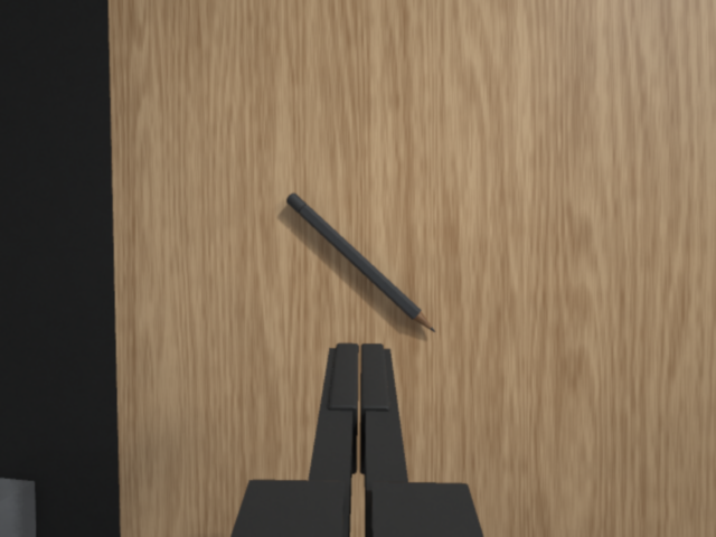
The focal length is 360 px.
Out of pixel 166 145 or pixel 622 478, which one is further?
pixel 166 145

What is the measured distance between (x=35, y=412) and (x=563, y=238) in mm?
1693

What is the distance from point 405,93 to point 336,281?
0.118m

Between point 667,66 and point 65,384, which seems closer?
point 667,66

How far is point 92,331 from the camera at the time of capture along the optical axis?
46.97 inches

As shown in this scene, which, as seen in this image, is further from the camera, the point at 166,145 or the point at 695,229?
the point at 166,145

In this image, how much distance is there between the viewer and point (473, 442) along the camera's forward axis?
0.206 m

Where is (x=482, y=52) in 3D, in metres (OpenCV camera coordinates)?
(0.071, -0.123, 0.201)

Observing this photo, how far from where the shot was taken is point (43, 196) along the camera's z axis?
1.211m

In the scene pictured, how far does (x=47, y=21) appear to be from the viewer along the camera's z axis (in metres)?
1.195

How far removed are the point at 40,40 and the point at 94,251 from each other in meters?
0.738

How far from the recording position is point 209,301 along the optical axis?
0.752 feet

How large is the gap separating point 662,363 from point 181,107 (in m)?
0.320

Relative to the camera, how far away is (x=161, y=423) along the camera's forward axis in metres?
0.236

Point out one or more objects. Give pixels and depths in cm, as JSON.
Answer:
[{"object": "pencil", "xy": [358, 260], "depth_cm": 20.7}]

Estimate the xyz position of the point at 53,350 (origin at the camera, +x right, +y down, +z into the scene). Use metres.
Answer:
(-1.045, 0.282, 1.217)

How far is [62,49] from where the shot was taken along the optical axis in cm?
118.9

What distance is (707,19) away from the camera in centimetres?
18.5
